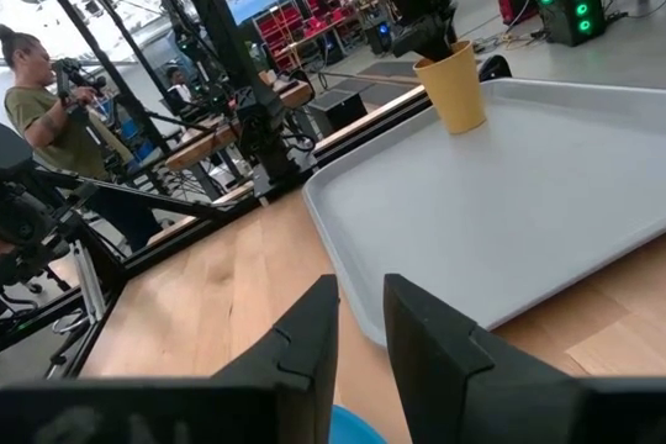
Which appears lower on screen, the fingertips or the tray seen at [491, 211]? the fingertips
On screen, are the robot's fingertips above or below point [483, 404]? above
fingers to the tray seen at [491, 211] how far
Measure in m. 0.310 m
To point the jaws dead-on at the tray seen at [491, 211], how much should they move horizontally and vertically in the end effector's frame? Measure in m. right: 0.143 m, then down: 0.069 m
